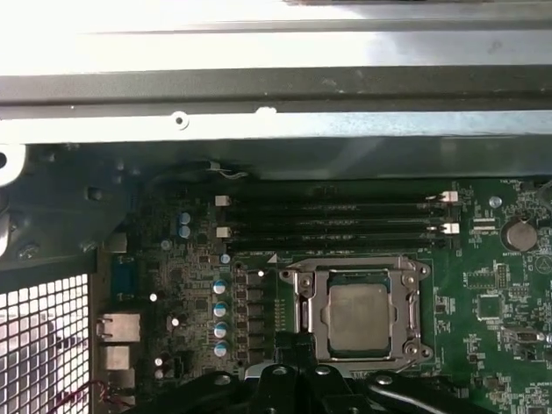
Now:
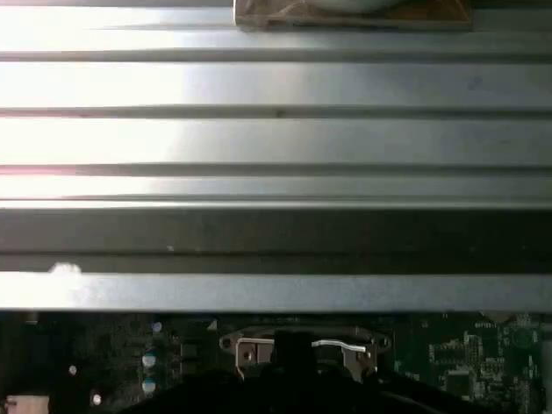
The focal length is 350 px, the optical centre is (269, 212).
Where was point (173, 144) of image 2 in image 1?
hidden
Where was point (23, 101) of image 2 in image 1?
[63, 69]
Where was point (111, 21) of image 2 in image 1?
out of view
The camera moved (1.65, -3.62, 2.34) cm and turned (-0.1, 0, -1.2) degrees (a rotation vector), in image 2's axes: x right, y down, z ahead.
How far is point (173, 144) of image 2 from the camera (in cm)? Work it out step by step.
Match in image 1: hidden, so can't triangulate
Depth by eye ≈ 24.1 cm
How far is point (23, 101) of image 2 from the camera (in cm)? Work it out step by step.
Match in image 1: (63, 69)
Lens distortion: small
With the camera's turn undone = (63, 69) rotated by (0.1, 0, 1.2) degrees = (66, 64)
Shift in x = 66 − 23 = 43 px
Pixels from centre = 66 − 269 = -203 px
Depth = (focal length × move right − pixels from centre × move ahead) ÷ shift = (350 × 1.65 − (-203) × 2.34) ÷ 43 = (577.5 − (-475.02)) ÷ 43 = 1052.52 ÷ 43 = 24.5 cm
